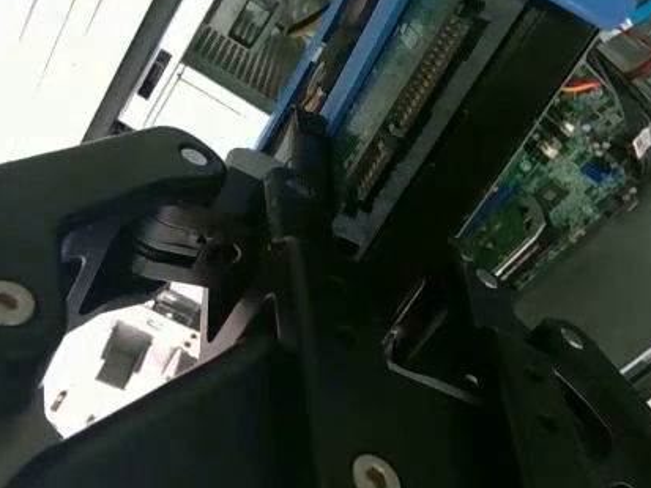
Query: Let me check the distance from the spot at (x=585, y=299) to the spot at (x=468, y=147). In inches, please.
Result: 15.5 inches
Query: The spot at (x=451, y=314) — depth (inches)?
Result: 4.6 inches
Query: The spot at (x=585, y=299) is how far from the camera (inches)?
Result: 18.2 inches
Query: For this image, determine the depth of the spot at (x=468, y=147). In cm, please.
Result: 11.1 centimeters
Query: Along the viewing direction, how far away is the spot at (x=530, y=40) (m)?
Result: 0.102 meters
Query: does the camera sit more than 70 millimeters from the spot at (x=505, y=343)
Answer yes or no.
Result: yes
